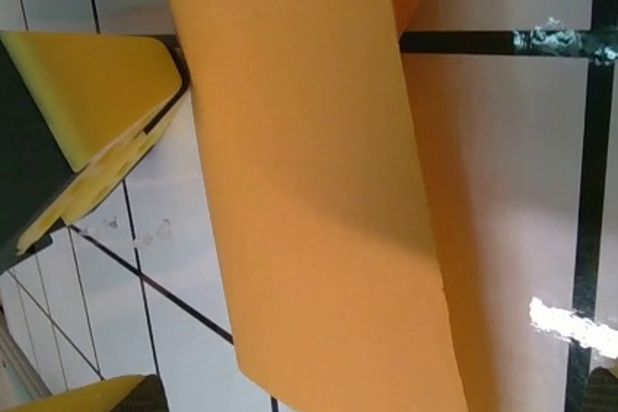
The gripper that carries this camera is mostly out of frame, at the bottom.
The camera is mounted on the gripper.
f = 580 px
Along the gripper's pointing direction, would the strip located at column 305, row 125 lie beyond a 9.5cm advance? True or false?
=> False.
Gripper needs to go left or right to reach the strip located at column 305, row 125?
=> Left.
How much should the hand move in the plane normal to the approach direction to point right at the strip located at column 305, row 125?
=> Left: 1.5cm, up: 2.8cm.
